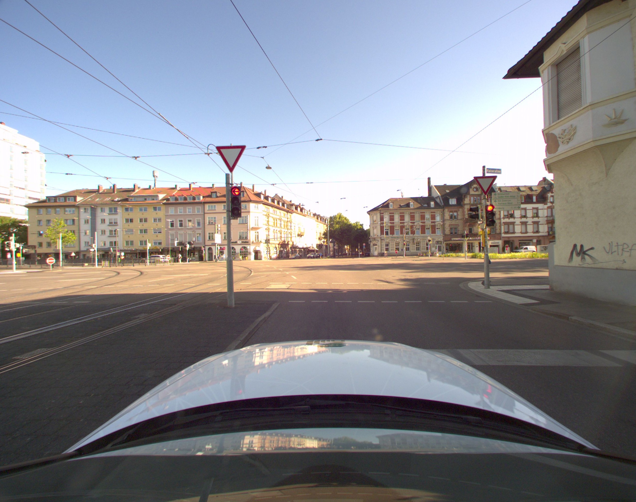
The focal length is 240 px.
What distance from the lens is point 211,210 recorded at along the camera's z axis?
58.2m

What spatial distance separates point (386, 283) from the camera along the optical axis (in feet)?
34.7

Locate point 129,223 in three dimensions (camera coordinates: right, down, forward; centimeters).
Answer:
(-4749, -632, 5860)

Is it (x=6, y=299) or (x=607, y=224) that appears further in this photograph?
(x=6, y=299)

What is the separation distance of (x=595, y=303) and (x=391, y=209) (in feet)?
174

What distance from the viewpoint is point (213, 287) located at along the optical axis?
9.85m

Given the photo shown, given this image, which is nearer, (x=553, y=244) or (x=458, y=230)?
(x=553, y=244)

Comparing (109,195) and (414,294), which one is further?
(109,195)

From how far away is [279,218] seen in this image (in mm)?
68552

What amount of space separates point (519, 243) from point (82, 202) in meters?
107

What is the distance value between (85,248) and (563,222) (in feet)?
274

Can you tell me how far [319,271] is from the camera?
1645cm

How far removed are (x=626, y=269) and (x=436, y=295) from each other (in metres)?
4.28

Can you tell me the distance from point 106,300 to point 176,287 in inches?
102

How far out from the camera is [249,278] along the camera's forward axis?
13.0 m

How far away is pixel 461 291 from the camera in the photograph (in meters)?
8.60

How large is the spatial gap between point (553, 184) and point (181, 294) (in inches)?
495

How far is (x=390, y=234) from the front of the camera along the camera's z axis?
57.5 metres

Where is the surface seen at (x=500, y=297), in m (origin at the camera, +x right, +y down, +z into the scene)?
(5.62, 1.48, 7.49)

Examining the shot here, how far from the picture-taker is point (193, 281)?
12.1 meters

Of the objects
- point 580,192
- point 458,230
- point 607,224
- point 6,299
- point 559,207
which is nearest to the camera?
point 607,224

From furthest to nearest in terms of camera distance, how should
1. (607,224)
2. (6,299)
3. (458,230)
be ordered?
(458,230) → (6,299) → (607,224)

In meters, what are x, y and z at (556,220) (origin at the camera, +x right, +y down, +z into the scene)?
(7.38, -0.91, 7.50)
